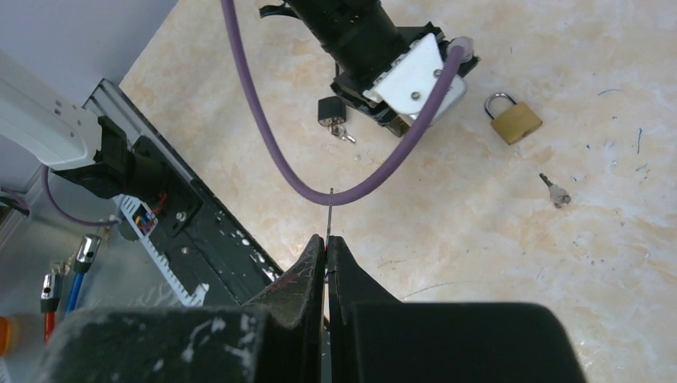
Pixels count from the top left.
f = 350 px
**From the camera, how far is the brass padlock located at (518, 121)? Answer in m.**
Approximately 0.344 m.

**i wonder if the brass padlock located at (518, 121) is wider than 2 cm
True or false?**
true

